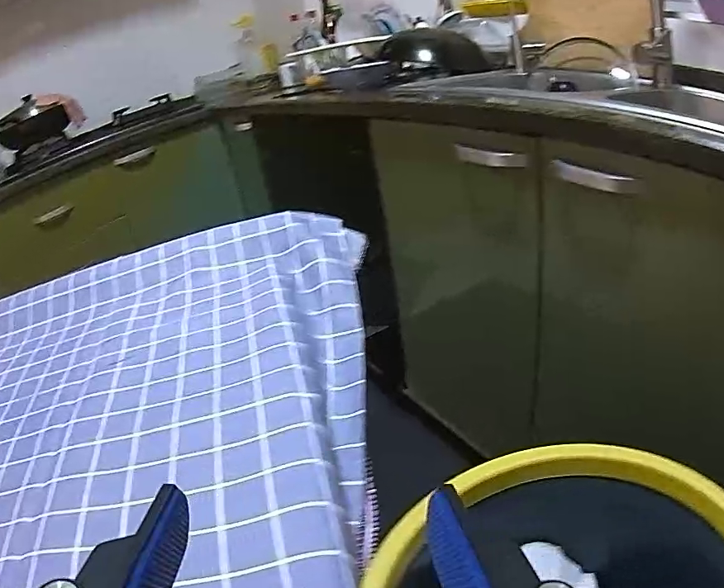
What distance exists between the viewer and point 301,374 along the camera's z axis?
0.304 metres

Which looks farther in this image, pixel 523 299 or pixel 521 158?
pixel 523 299

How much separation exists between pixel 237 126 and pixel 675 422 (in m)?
1.396

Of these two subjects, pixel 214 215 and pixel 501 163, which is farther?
pixel 214 215

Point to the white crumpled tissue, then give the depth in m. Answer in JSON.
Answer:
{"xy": [560, 566], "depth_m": 0.275}

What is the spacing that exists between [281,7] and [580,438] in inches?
74.58

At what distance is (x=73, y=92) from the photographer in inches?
67.44

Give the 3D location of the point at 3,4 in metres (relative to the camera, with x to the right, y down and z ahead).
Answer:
(-1.365, -1.256, 1.422)

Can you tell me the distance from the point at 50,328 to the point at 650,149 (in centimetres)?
65.8

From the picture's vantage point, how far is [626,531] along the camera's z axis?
0.870ft

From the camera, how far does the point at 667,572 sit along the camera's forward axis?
0.795ft

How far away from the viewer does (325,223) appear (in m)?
0.508

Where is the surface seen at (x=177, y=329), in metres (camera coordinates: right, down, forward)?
(-0.146, 0.026, 0.384)

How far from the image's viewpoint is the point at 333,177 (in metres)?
1.149

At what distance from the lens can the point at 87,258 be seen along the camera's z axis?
58.90 inches

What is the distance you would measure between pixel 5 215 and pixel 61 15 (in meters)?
0.953

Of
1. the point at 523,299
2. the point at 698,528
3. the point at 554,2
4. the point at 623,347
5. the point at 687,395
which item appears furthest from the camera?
the point at 554,2

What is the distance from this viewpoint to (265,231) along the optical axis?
49.2cm
